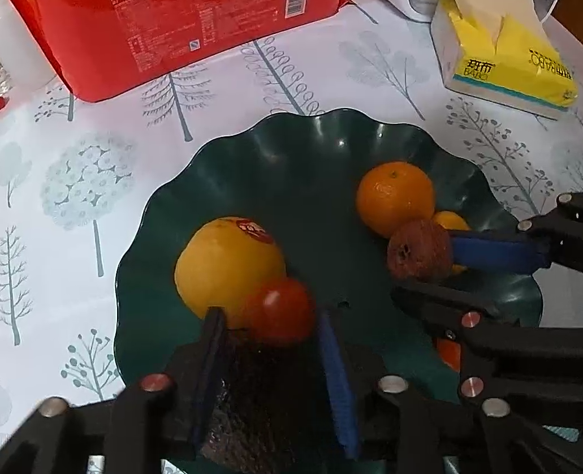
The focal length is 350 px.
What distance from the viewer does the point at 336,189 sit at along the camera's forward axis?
8.45 inches

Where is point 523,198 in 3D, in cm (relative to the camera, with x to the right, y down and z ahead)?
(18.0, -2.9, 22.5)

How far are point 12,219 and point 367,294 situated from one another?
10.64 inches

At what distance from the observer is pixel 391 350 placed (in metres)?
0.18

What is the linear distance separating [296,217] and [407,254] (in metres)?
0.08

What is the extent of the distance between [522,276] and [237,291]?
16.5 centimetres

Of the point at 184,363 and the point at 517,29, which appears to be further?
the point at 517,29

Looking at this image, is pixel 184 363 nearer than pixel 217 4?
Yes

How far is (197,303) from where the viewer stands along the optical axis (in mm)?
153

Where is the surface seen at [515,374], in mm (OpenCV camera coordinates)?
(69, 42, 85)

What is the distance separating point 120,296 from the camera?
16.7cm

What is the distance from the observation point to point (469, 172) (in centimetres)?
19.9

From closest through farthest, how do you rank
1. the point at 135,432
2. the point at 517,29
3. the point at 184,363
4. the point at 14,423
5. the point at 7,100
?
the point at 135,432, the point at 184,363, the point at 14,423, the point at 517,29, the point at 7,100

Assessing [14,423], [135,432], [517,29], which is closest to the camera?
[135,432]

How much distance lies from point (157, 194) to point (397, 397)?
0.545 feet

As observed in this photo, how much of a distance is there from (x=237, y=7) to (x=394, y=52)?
149 millimetres

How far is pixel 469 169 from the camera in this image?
19.9 centimetres

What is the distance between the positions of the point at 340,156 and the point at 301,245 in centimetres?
6.5

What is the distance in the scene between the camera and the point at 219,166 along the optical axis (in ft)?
0.67

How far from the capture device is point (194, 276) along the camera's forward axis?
0.495 feet

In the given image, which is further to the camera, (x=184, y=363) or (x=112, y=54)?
(x=112, y=54)

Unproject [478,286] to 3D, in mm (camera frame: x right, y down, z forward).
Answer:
(112, 30, 186)

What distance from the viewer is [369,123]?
21.6 cm
